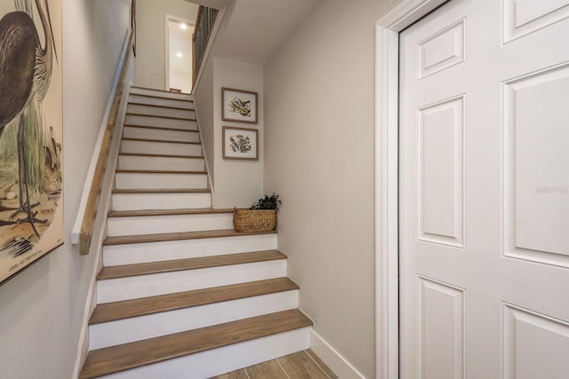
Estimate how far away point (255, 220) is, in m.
2.418
